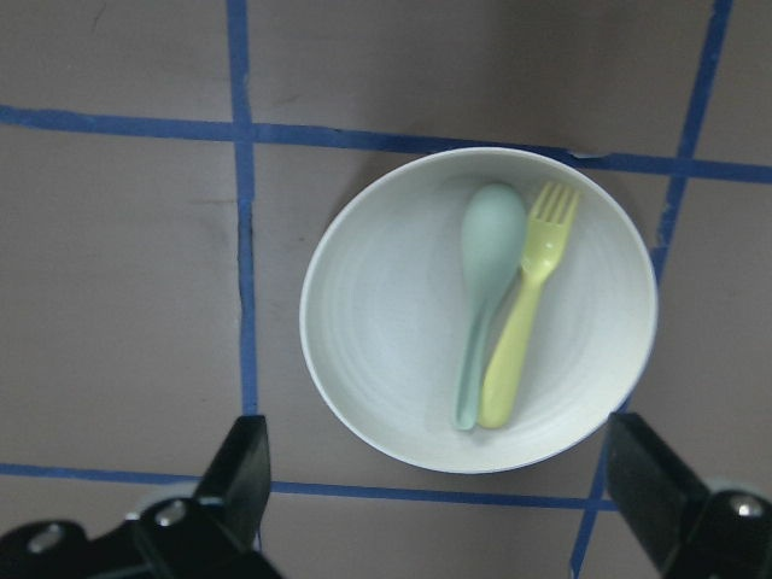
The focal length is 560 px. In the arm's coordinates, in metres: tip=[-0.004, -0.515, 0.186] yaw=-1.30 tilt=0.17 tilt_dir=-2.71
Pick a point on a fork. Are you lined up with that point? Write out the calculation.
Fork: pixel (553, 211)
Where the gripper would land: (413, 244)
Gap right in the image ≈ 0.075 m
Gap up in the image ≈ 0.021 m
Image right, in the arm's axes = (cos(yaw), sin(yaw)) = (cos(-1.30), sin(-1.30)) = (0.267, -0.964)
Image up, in the arm's axes = (-sin(yaw), cos(yaw)) = (0.964, 0.267)
Move = gap right · image right + gap up · image up = 0.075 · (0.267, -0.964) + 0.021 · (0.964, 0.267) = (0.040, -0.067) m
Goal = tip + move = (-0.004, -0.515) + (0.040, -0.067) = (0.036, -0.582) m
Length of the move = √(0.040² + (-0.067)²) = 0.078 m
Lined up (within 0.02 m)? 0.078 ≥ 0.02, so no
